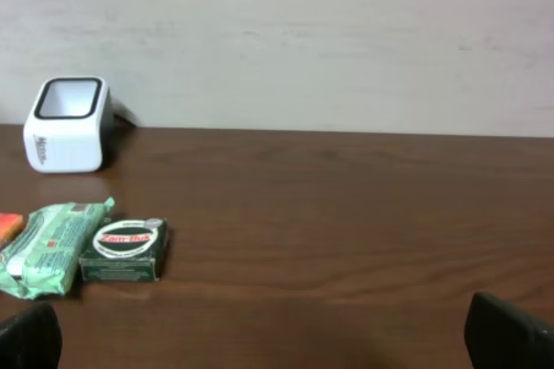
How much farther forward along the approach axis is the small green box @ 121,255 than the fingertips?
Roughly 7.9 in

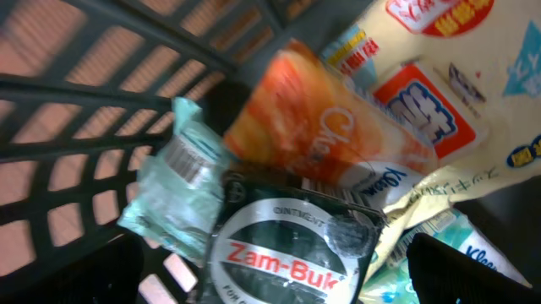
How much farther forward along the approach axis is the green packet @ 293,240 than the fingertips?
Roughly 0.3 in

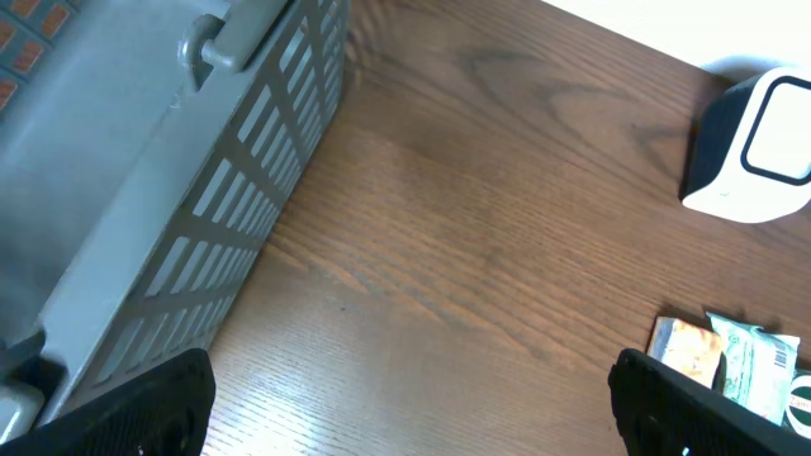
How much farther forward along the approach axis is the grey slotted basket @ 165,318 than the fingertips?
Roughly 3.2 in

